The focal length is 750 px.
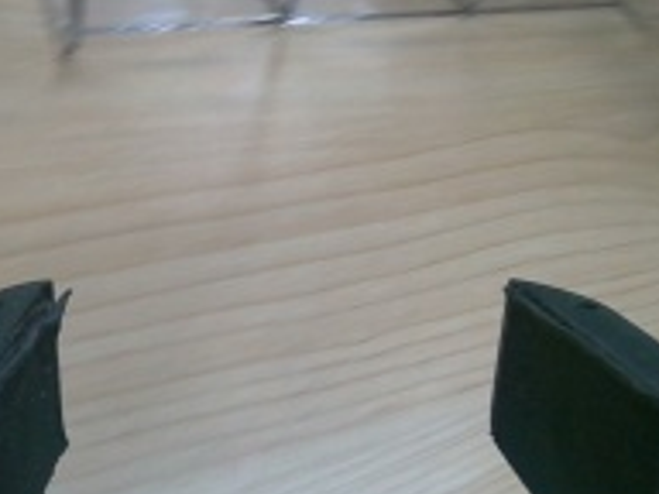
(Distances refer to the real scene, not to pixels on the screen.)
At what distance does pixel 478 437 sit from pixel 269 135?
4.20 inches

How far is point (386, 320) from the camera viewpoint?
0.195 metres

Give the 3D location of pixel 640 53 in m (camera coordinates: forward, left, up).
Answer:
(0.324, -0.120, 0.076)

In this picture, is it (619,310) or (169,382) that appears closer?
(169,382)

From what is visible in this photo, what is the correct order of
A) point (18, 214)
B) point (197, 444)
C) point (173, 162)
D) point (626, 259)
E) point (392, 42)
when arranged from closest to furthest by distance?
1. point (197, 444)
2. point (18, 214)
3. point (173, 162)
4. point (626, 259)
5. point (392, 42)

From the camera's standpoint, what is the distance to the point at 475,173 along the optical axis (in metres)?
0.244

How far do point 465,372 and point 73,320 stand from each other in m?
0.097

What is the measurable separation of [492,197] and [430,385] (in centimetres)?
7.6

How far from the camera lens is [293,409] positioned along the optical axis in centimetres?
17.1

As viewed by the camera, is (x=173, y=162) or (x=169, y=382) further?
(x=173, y=162)

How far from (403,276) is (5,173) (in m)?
0.110

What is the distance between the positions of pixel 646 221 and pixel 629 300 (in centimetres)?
3.7

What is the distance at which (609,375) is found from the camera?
8.2 centimetres

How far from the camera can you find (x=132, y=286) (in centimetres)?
17.9

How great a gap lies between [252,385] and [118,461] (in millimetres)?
37

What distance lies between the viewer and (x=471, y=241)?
0.223m

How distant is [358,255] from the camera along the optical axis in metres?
0.208

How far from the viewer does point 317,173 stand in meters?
0.224

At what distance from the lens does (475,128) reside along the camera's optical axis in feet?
0.852

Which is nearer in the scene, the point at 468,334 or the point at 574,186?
the point at 468,334

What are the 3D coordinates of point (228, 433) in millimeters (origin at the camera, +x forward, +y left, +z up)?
(163, 23, -42)

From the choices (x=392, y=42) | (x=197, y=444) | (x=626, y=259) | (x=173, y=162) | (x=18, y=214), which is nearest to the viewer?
(x=197, y=444)

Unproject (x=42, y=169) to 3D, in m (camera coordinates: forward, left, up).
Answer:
(0.193, 0.077, 0.021)
